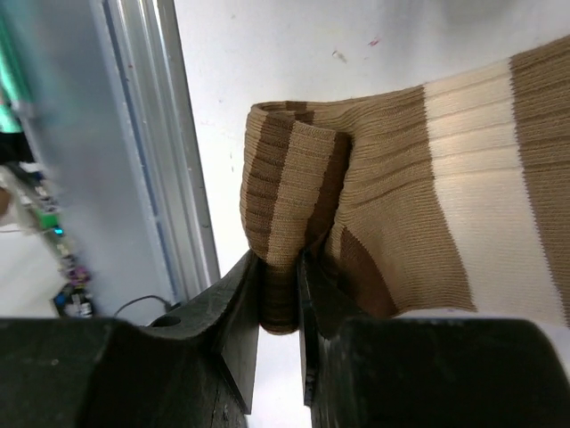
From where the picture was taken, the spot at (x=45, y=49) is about 0.36 metres away.
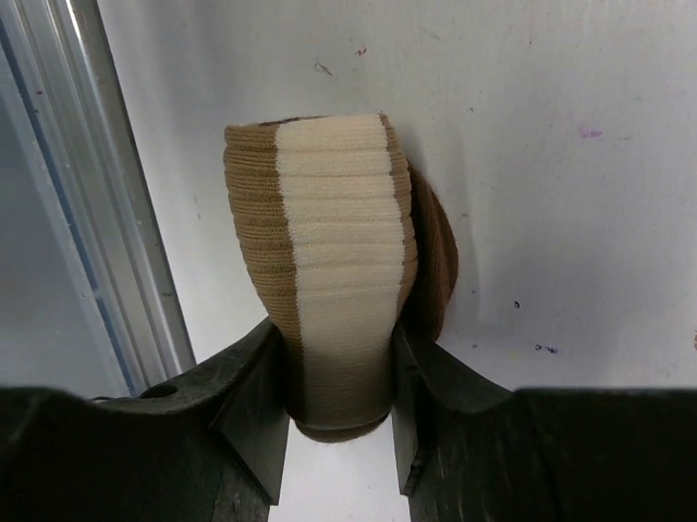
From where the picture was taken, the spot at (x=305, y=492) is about 0.23 metres away.
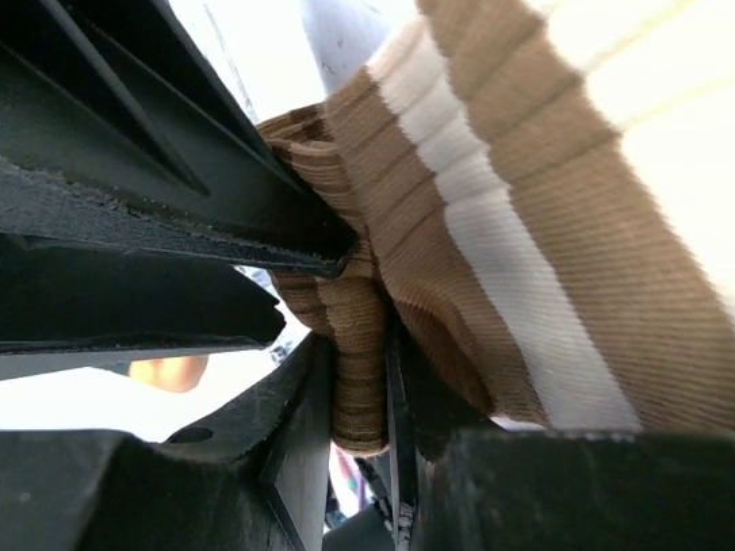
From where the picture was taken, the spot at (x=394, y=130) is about 0.09 metres away.
